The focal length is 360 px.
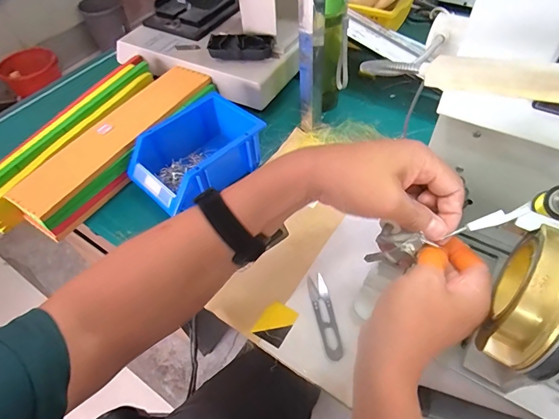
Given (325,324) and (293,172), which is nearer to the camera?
(293,172)

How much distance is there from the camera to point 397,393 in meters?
0.25

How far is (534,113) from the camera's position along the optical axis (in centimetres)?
28.6

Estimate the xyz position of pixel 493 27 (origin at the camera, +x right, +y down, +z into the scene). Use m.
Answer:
(0.158, -0.135, 0.269)

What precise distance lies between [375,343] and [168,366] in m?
1.08

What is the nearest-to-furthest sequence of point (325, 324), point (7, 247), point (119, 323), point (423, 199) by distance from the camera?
point (119, 323) → point (423, 199) → point (325, 324) → point (7, 247)

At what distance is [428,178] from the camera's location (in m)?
0.31

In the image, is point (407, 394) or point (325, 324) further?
point (325, 324)

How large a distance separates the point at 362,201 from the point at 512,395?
253mm

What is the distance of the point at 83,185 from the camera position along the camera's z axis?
20.72 inches

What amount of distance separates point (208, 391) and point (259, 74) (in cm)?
54.5

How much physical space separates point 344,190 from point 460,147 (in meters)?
0.18

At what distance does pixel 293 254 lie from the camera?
48.1 cm

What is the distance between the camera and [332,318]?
0.42 metres

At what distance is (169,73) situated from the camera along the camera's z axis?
692 mm

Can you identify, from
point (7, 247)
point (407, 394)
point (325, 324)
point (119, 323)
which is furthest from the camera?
point (7, 247)

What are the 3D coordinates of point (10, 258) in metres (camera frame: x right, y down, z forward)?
(-1.163, 0.213, 1.570)

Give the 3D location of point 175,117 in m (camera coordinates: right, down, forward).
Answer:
(-0.161, -0.142, 0.563)

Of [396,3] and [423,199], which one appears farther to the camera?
[396,3]

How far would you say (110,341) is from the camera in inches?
11.49

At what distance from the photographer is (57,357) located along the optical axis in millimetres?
263

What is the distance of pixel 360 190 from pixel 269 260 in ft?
0.72

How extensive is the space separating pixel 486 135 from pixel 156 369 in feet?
3.88
